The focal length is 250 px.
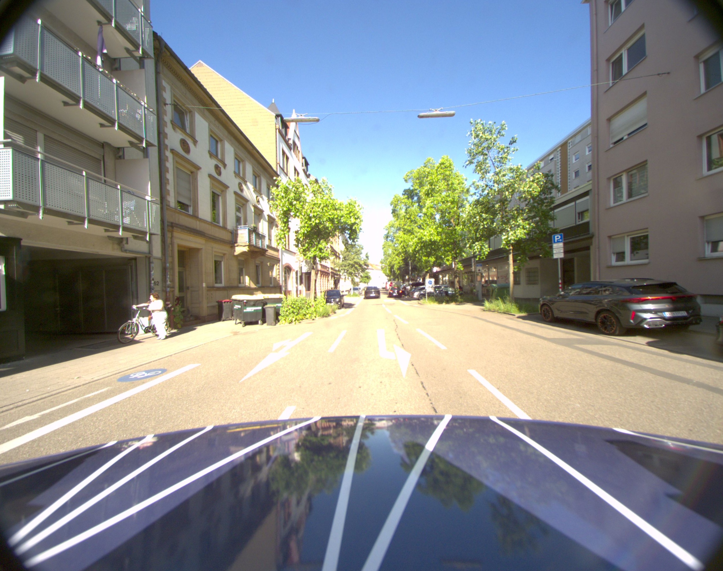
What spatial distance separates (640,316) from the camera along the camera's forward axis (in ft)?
21.6

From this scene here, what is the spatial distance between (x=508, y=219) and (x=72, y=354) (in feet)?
58.3

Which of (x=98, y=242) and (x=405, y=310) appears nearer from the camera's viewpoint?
(x=98, y=242)

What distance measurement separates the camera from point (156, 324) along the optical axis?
318 inches

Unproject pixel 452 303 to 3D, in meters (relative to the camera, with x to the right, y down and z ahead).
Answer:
(7.26, 1.26, 20.52)

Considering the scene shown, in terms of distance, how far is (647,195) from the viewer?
1027 centimetres

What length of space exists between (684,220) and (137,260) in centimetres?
1949

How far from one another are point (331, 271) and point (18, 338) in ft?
134

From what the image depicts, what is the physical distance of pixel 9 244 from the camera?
568cm

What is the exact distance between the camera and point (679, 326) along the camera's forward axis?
20.9 feet

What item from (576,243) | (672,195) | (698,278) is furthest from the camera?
(576,243)

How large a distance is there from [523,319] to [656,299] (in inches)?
203

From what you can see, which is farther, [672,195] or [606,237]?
[606,237]

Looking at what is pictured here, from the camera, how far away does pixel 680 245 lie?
30.1 feet

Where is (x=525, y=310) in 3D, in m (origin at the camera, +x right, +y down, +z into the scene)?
(8.30, 1.12, 12.98)

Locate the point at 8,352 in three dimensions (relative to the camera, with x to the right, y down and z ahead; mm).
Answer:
(-7782, 1411, 5579)

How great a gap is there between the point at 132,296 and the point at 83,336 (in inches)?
91.3

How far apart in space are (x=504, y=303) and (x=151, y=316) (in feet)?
53.0

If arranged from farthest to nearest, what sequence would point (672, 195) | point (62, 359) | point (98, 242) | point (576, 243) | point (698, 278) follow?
point (576, 243), point (672, 195), point (698, 278), point (98, 242), point (62, 359)

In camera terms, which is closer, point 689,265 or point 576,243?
point 689,265

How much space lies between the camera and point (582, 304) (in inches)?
324

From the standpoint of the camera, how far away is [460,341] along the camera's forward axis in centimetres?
751

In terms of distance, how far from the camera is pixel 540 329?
933 centimetres
